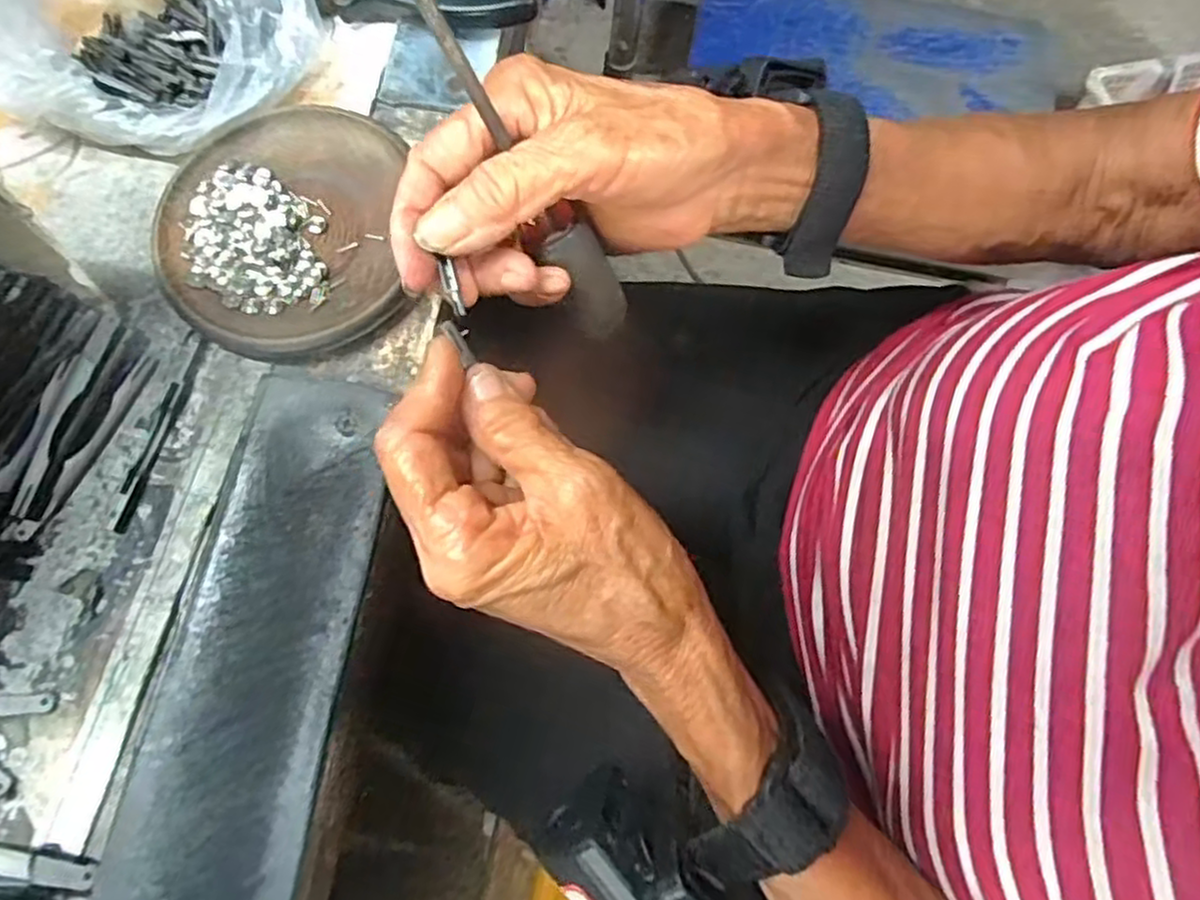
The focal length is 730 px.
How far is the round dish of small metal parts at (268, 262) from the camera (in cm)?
30.5
